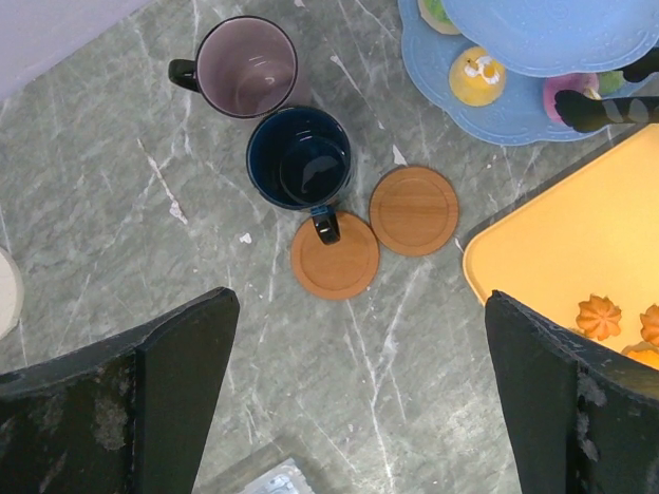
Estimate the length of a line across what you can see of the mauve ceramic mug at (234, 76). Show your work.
Actual size ≈ 9.0 cm
Edge pixels: (206, 100), (287, 34)
Apparent size = √((287 − 206)² + (100 − 34)²) = 104 px
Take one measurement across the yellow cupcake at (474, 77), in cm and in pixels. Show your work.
Actual size ≈ 5.6 cm
Edge pixels: (454, 60), (498, 98)
Apparent size = √((498 − 454)² + (98 − 60)²) = 58 px
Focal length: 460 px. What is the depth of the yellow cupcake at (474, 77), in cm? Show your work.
Distance = focal length × actual size ÷ apparent size = 460 × 5.6 ÷ 58 = 44.4 cm
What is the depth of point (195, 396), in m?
0.116
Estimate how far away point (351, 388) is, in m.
0.468
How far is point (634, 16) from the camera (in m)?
0.352
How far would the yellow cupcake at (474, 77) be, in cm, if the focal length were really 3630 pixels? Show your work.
Distance = focal length × actual size ÷ apparent size = 3630 × 5.6 ÷ 58 = 350.5 cm
